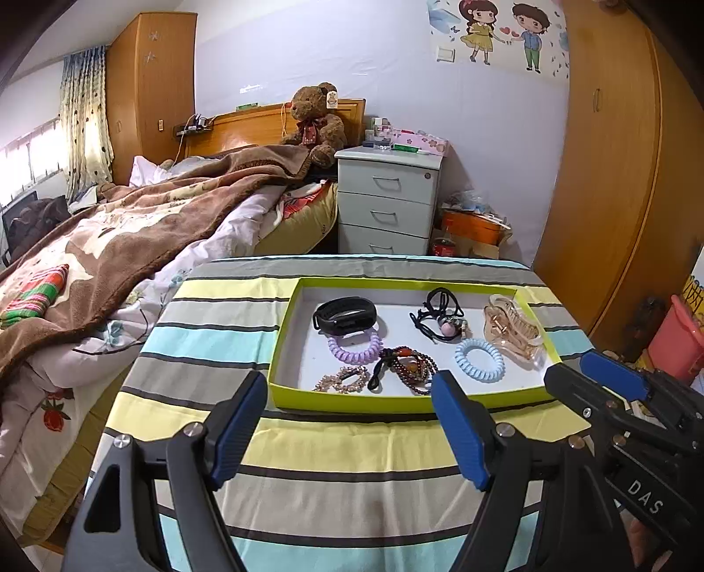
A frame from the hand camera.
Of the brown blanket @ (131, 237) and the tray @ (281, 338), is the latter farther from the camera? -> No.
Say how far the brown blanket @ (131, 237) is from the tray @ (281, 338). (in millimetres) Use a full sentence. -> Going straight from the brown blanket @ (131, 237) to the tray @ (281, 338) covers 661 mm.
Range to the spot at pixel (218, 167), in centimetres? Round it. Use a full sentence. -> In camera coordinates, the spot at pixel (218, 167) has a depth of 106 cm.
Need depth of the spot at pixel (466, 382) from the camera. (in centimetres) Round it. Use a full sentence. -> Relative to the camera, the spot at pixel (466, 382) sits at a depth of 23 cm.
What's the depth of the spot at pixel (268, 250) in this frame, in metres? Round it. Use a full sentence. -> The range from the camera to the spot at pixel (268, 250) is 0.80 m.
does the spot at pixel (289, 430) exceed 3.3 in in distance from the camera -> Yes.
